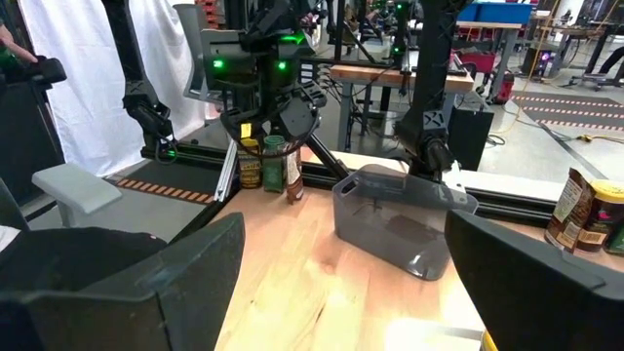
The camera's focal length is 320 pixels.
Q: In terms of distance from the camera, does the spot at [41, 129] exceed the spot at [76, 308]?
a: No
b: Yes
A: b
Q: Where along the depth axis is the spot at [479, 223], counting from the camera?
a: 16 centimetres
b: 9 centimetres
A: b
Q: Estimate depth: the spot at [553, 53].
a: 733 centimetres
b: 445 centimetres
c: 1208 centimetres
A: b
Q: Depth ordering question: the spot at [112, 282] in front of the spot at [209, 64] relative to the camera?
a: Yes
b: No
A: a
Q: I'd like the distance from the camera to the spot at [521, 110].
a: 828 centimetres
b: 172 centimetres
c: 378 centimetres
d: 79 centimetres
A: c
